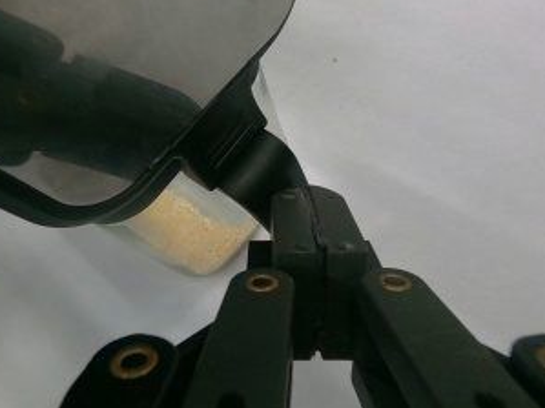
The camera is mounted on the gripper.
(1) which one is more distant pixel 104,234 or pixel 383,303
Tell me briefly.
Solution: The more distant is pixel 104,234.
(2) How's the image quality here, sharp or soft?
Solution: A bit soft and grainy
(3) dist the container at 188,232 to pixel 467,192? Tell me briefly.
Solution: ~0.117 metres
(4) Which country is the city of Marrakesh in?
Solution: Morocco
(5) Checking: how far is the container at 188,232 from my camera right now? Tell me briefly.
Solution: Its depth is about 0.177 metres.
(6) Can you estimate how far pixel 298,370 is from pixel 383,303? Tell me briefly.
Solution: That's roughly 0.089 metres.
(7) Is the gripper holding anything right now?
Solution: Yes, its jaws are closed on the black curved handle of a shiny, black-rimmed object.
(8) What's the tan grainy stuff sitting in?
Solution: A clear container
